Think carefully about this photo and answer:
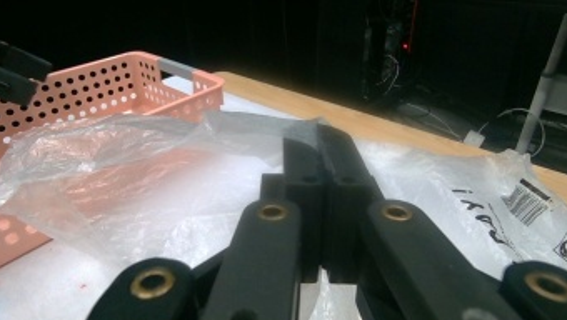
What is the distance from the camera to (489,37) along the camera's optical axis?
153.3 centimetres

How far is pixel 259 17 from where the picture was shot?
1.477m

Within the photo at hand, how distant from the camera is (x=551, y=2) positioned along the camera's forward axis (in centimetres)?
79.4

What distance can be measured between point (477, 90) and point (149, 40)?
4.712ft

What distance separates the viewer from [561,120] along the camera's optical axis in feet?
5.093

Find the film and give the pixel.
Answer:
(139,165)

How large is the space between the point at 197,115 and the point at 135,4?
3.148ft

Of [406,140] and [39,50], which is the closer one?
[406,140]

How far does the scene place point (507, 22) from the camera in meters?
1.447

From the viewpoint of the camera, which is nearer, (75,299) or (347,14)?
(75,299)

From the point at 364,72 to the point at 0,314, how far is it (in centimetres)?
178.9

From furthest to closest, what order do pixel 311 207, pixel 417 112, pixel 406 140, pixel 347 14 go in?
pixel 417 112 > pixel 347 14 > pixel 406 140 > pixel 311 207

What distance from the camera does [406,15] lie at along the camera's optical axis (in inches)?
72.55

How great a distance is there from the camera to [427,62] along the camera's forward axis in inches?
72.89

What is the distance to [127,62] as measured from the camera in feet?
1.661

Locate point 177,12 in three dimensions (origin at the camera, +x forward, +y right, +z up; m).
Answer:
(1.278, -0.380, 0.530)

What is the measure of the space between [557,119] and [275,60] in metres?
1.250

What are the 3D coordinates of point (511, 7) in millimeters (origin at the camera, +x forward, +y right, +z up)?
(850, 548, 368)

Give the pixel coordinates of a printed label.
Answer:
(534,195)
